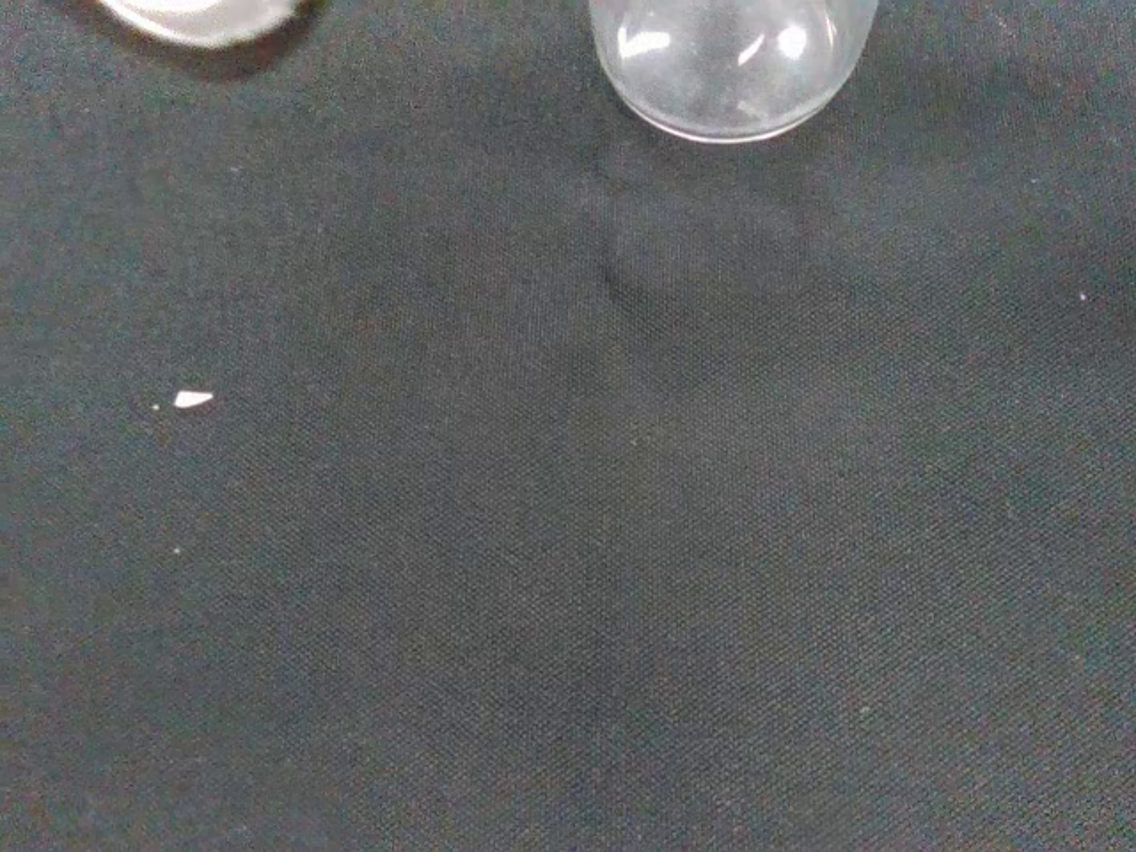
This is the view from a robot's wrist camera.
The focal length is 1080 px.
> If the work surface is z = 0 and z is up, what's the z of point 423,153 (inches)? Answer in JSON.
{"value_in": 0.0}
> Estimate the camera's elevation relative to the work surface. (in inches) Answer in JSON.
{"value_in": 6.5}
